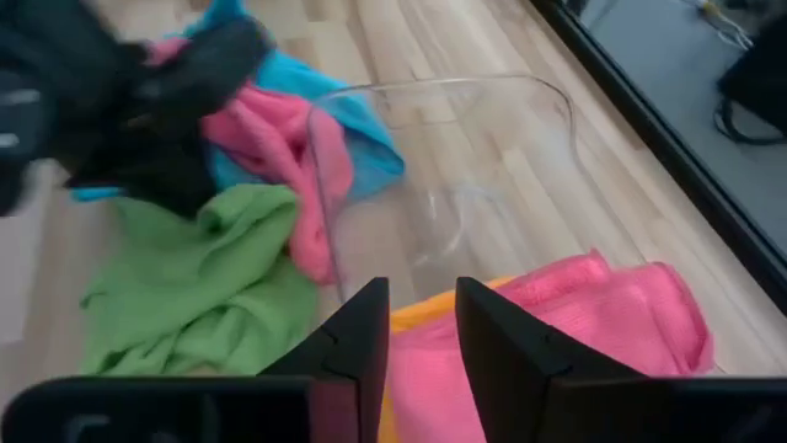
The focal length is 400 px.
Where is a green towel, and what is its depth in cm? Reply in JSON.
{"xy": [201, 300], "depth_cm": 22.9}
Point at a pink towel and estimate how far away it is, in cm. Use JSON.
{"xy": [627, 309], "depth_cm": 18.6}
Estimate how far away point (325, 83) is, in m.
0.361
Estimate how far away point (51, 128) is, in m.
0.161
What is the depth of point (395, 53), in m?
0.433
